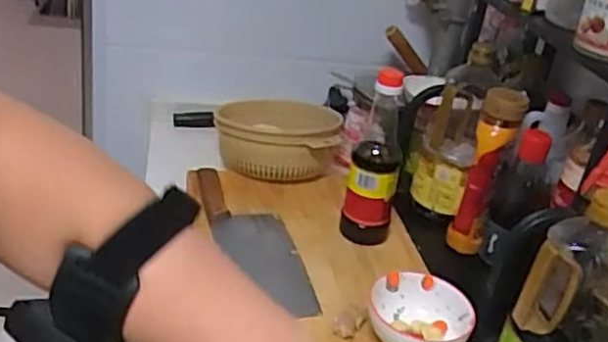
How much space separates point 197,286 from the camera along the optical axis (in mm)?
295

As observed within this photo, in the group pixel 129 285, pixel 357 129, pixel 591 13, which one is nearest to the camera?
pixel 129 285

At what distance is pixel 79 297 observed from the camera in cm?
29.2

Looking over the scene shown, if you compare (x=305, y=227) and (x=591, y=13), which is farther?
(x=305, y=227)

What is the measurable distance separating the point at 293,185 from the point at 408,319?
12.75 inches

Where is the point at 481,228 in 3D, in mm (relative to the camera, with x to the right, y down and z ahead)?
(240, 78, 903)

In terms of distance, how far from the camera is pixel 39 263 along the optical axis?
28.6cm

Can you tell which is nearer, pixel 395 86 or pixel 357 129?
pixel 395 86

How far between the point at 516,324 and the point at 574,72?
429 mm

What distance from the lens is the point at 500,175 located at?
0.884 meters

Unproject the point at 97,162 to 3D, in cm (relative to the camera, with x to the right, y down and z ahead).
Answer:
(-9.4, -0.4, 29.5)

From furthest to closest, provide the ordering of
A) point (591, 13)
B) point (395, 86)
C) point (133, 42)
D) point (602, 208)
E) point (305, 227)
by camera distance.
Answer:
point (133, 42) > point (305, 227) > point (395, 86) > point (591, 13) > point (602, 208)

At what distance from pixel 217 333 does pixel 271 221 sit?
2.022 ft

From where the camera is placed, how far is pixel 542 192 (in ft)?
2.768

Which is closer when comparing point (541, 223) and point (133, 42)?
point (541, 223)

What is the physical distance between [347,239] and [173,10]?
0.675 metres

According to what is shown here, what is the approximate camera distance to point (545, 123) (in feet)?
2.827

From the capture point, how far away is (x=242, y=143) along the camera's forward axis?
1.006 metres

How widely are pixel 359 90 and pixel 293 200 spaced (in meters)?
0.268

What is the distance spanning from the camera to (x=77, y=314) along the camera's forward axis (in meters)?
0.300

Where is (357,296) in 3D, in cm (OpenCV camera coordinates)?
(6.3, 14.6, 77.9)

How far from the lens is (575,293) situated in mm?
614

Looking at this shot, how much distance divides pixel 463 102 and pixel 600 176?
31.1 cm
